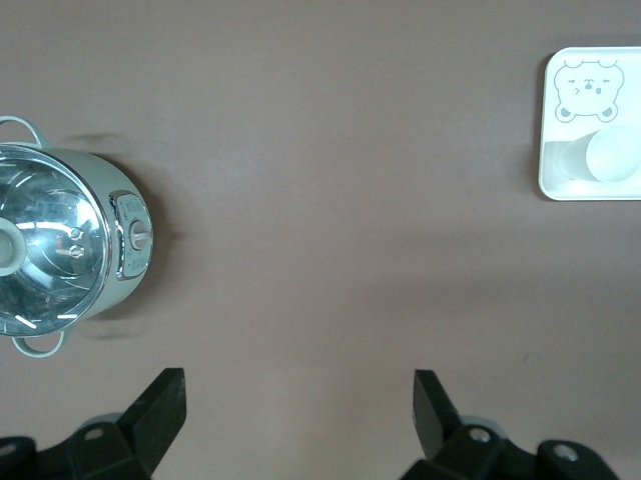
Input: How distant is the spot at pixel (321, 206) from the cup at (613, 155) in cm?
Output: 39.8 centimetres
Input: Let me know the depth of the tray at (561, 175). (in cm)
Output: 58.5 centimetres
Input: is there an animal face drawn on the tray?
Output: Yes, there's a simple bear-like face on it.
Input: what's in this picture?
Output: A top-down view of a plain greyish surface with a clear-lidded electric pot on the left, a white tray holding a cup at the upper right, and two black gripper parts at the bottom edge.
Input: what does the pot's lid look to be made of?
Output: Clear glass or plastic
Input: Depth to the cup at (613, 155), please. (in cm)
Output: 49.8 centimetres
